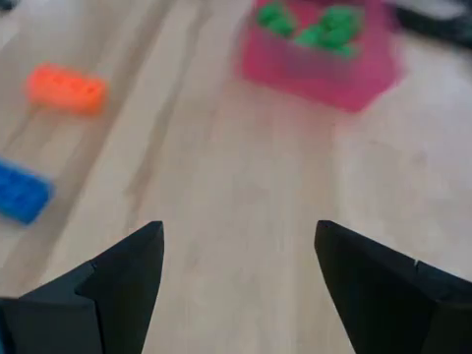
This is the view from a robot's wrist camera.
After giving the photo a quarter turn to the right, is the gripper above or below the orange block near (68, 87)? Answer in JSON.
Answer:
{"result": "below"}
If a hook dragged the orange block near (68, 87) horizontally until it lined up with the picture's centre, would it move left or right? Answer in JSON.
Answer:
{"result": "right"}
